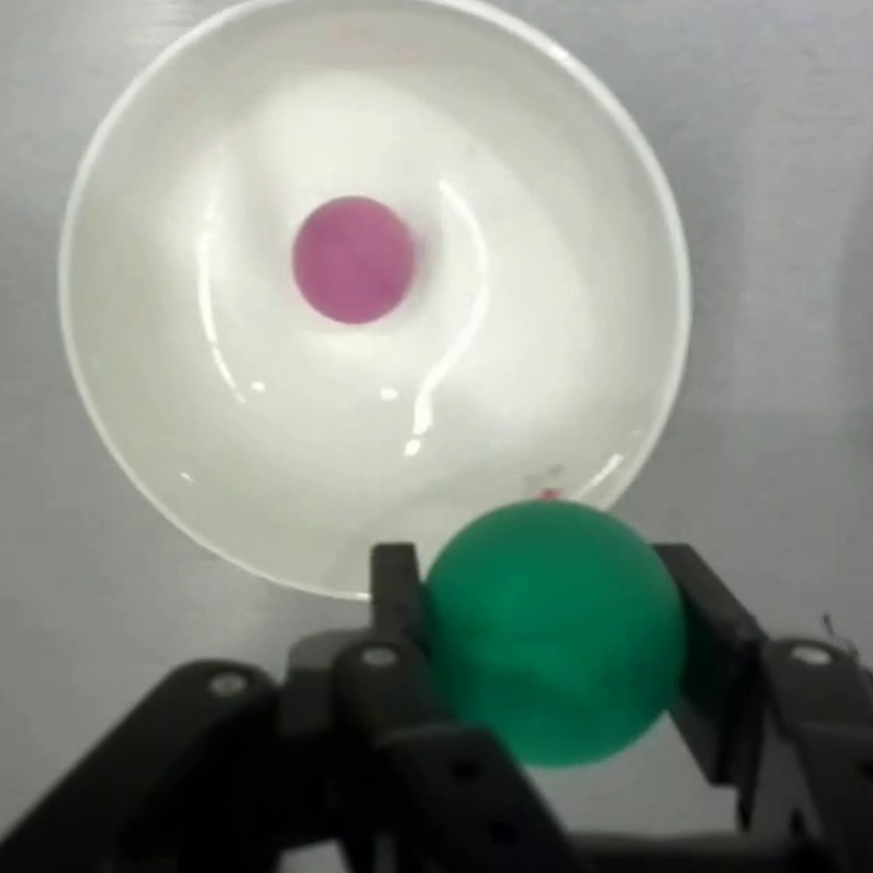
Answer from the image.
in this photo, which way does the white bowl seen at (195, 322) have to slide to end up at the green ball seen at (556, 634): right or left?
Right.

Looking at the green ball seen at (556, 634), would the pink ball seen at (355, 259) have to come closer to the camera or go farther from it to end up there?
Closer.

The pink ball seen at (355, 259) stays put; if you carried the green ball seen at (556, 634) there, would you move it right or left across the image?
Left.

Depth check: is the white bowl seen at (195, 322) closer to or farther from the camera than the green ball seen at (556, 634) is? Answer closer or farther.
Farther.

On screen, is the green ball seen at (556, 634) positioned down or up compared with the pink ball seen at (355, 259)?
Down.

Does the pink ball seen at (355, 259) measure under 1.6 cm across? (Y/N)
N.

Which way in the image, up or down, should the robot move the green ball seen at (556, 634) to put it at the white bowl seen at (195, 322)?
Up.

